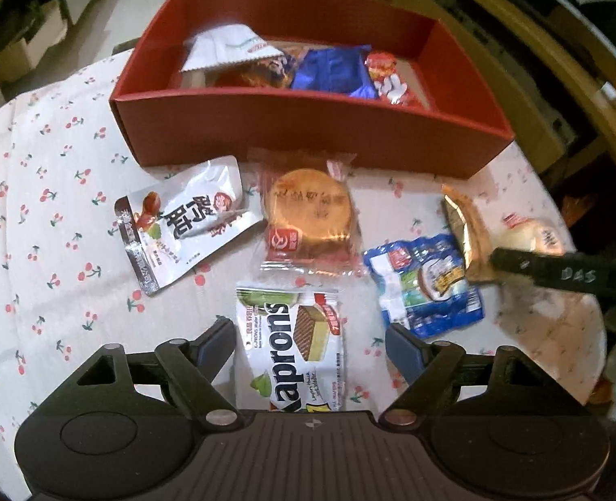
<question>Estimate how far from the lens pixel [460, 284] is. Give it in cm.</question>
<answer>Roughly 19.0 cm from the viewpoint.</answer>
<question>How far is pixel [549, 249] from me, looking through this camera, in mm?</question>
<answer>182 mm from the camera.</answer>
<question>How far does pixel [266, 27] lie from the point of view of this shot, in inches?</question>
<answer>The depth is 10.0 in.</answer>
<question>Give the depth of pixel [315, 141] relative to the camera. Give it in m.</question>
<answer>Pixel [315, 141] sits about 0.190 m away.</answer>
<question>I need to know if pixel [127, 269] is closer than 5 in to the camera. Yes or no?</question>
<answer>No</answer>
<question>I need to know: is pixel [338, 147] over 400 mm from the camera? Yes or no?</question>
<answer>No</answer>
